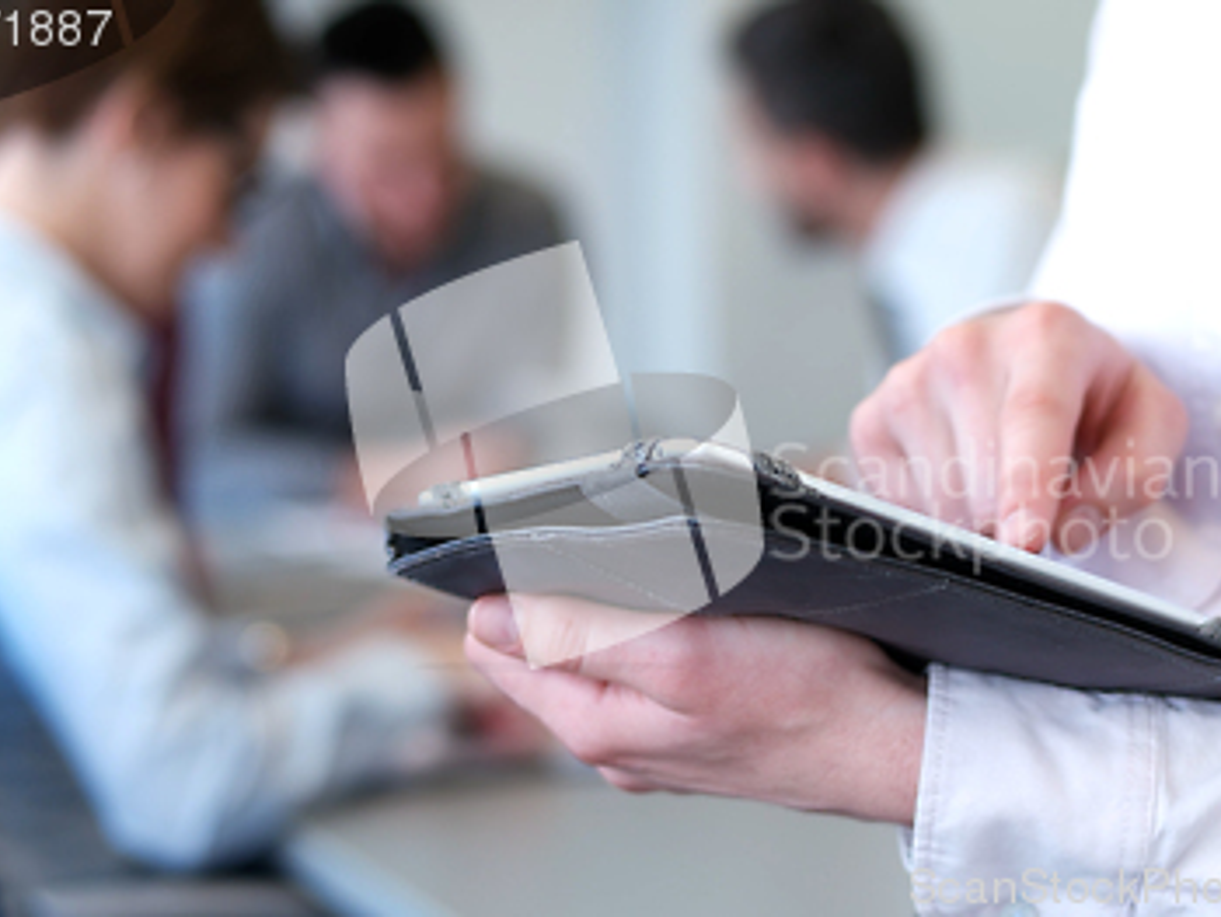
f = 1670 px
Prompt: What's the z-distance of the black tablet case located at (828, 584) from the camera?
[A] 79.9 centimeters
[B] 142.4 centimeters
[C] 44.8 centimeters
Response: C

